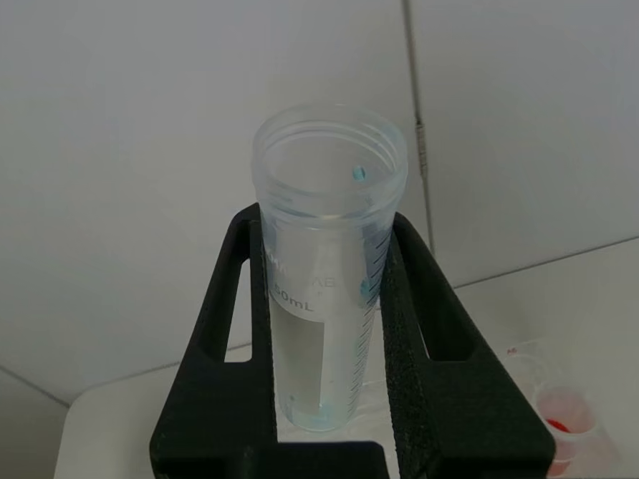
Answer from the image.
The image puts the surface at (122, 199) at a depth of 29 cm.
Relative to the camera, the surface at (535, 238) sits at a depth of 39 cm.
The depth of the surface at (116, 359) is 44 cm.
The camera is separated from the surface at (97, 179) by 28 cm.
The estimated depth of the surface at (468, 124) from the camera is 30 cm.
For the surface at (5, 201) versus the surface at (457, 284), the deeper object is the surface at (457, 284).
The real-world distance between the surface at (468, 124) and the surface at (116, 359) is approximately 37 cm.
